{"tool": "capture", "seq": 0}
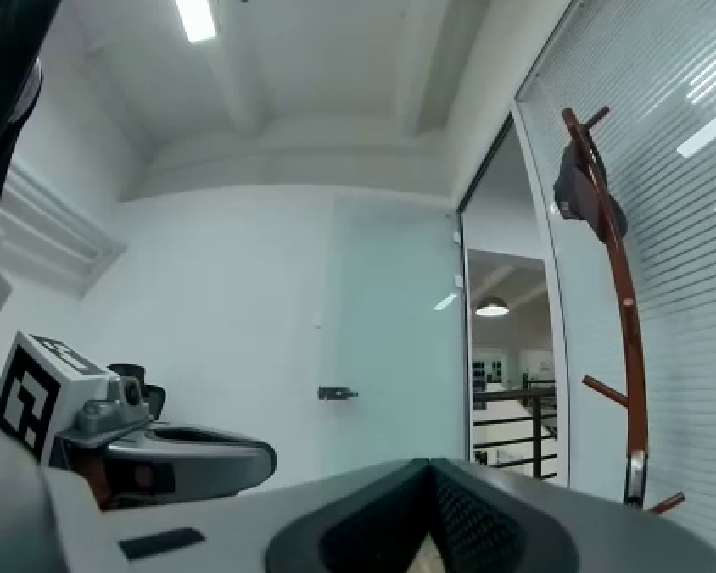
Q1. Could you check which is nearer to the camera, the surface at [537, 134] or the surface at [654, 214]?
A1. The surface at [654, 214]

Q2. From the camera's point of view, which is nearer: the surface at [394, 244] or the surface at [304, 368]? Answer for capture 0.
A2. The surface at [304, 368]

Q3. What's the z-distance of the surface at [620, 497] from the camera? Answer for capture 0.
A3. 0.8 feet

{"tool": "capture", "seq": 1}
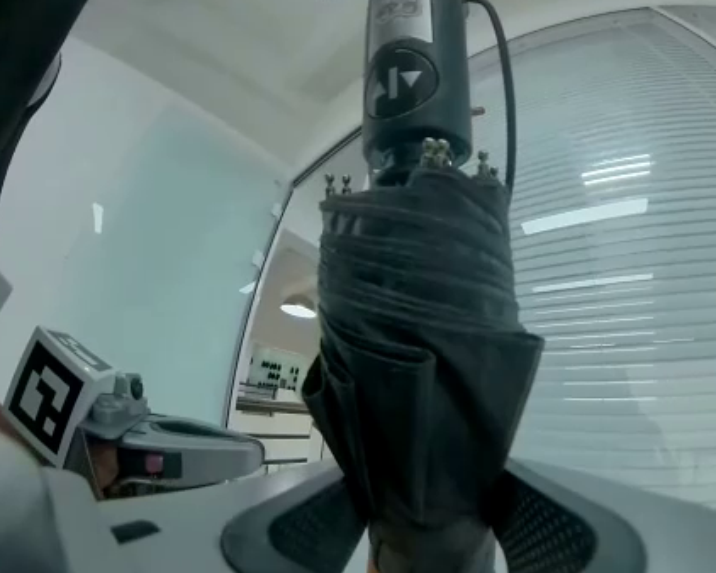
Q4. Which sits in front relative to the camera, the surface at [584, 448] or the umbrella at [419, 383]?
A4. The umbrella at [419, 383]

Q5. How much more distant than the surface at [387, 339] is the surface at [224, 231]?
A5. 4.4 feet

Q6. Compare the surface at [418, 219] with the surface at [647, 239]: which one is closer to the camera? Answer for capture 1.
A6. The surface at [418, 219]

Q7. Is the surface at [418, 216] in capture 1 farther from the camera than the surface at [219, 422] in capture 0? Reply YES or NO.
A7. NO

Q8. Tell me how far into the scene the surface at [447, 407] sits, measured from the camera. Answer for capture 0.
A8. 4.5 feet

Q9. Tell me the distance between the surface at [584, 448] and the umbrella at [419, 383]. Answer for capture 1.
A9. 1.0 feet

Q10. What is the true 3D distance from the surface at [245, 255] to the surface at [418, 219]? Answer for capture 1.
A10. 5.1 feet

